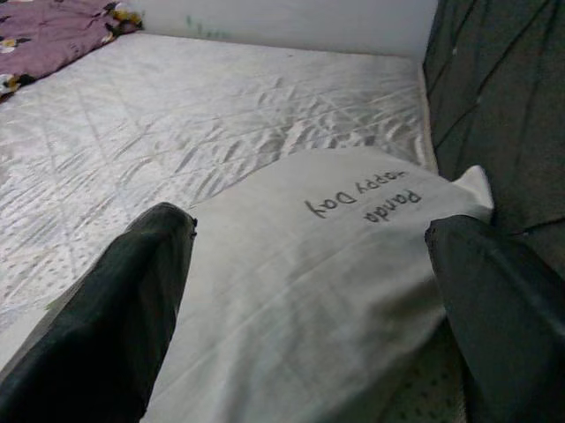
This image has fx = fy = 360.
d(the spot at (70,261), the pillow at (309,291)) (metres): 0.405
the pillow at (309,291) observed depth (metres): 0.303
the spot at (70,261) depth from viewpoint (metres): 0.531
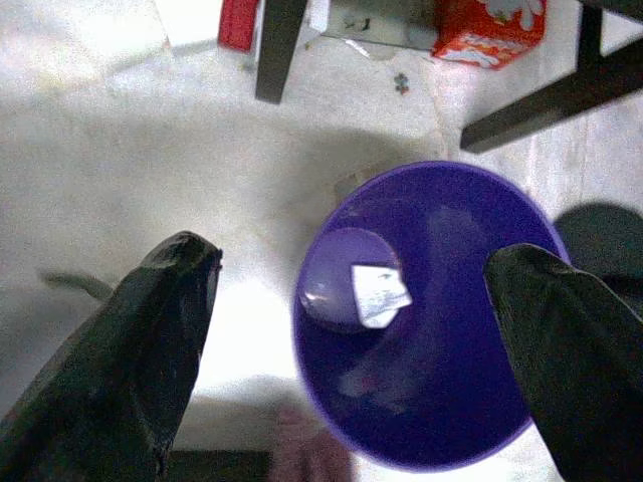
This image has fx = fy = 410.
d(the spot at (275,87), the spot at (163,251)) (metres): 0.490
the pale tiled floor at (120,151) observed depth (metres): 0.564
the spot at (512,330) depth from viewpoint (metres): 0.091
